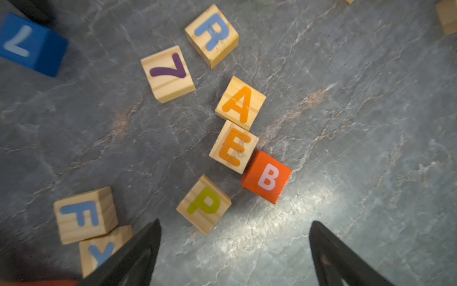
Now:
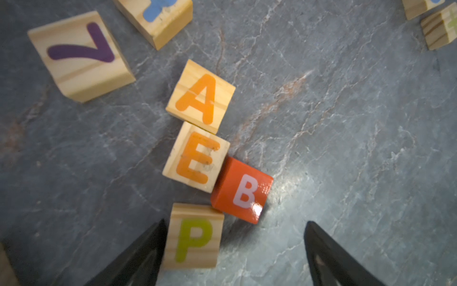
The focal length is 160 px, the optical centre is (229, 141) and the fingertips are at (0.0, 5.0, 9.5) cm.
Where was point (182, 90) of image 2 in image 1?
[227, 97]
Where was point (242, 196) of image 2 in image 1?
[265, 180]
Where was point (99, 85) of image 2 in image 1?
[175, 92]
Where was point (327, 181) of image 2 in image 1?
[345, 182]
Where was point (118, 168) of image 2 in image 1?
[179, 149]
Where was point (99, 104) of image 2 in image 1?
[171, 105]
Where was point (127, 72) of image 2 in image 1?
[192, 84]
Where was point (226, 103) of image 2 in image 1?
[258, 108]
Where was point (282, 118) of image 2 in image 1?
[304, 123]
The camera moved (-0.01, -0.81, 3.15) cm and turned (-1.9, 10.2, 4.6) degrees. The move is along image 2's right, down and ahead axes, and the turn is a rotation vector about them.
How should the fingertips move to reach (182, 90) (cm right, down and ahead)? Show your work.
Same point in image 1: (227, 97)
Lens distortion: small
Without the rotation = (227, 97) rotated by (1.9, -10.2, -4.6) degrees = (194, 92)
Parallax in x = 194 − 182 = 12 px
Pixels from centre = 194 − 229 = -35 px
Depth = (focal length × move right − pixels from centre × move ahead) / parallax = (160 × (-0.01) − (-35) × 3.15) / 12 = (-1.6 − (-110.25)) / 12 = 108.65 / 12 = 9.1 cm
Right of the camera ≈ -2.6 cm
Down from the camera ≈ -2.7 cm
Offset = (right, down, depth) − fingertips = (-2.6, -2.7, 9.1) − (0.0, 5.0, 9.5) = (-2.6, -7.7, -0.4) cm
If I closed now, would that point be between the fingertips? no
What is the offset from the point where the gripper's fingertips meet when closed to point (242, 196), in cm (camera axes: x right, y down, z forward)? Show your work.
Same point in image 1: (265, 180)
Lens distortion: small
Without the rotation = (265, 180) rotated by (1.9, -10.2, -4.6) degrees = (238, 172)
Parallax in y = 172 − 196 = -24 px
Pixels from centre = 172 − 141 = 31 px
Depth = (focal length × move down − pixels from centre × move ahead) / parallax = (160 × (-0.81) − 31 × 3.15) / (-24) = (-129.6 − 97.65) / (-24) = -227.25 / (-24) = 9.5 cm
Right of the camera ≈ 0.8 cm
Down from the camera ≈ 3.1 cm
Offset = (right, down, depth) − fingertips = (0.8, 3.1, 9.5) − (0.0, 5.0, 9.5) = (0.8, -1.9, 0.0) cm
If I closed now, would that point be between the fingertips? maybe
